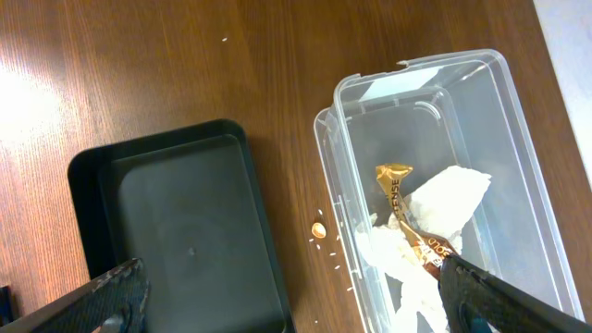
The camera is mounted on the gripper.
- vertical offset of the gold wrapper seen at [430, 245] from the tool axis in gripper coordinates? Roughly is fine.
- down 0.15 m
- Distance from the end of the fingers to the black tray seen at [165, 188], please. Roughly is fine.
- 0.30 m
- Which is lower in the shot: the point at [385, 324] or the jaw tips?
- the point at [385, 324]
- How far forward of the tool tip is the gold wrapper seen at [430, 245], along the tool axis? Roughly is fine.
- 0.19 m
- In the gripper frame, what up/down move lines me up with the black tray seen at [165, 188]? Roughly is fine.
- down 0.10 m
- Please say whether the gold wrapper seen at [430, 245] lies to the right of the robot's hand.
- yep
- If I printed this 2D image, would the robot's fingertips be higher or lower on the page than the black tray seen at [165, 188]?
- lower
